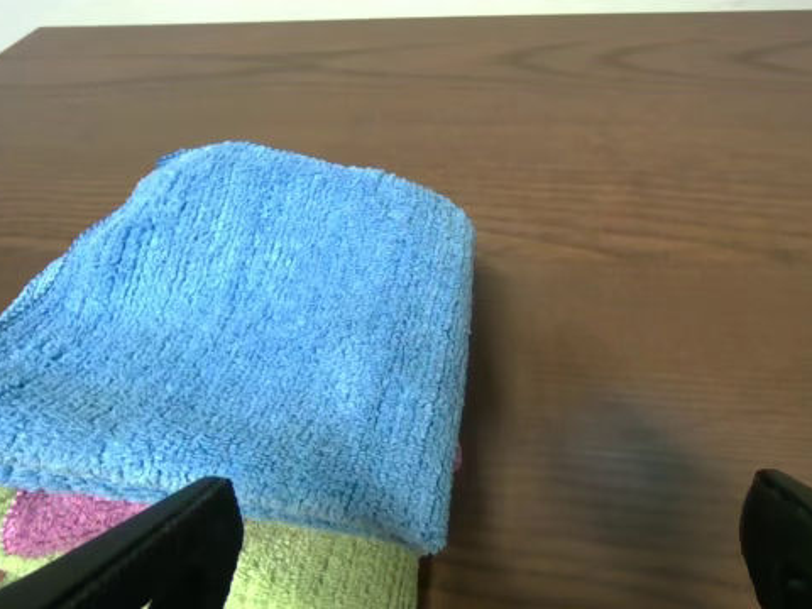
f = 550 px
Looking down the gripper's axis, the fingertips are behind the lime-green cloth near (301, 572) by 0.054 m.
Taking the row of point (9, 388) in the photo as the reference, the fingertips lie below it.
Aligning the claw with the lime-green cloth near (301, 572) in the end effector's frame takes 0.059 m left and 0.088 m down.
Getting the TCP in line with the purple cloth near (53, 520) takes 0.127 m left and 0.057 m down.
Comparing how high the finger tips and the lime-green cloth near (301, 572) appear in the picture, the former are higher.
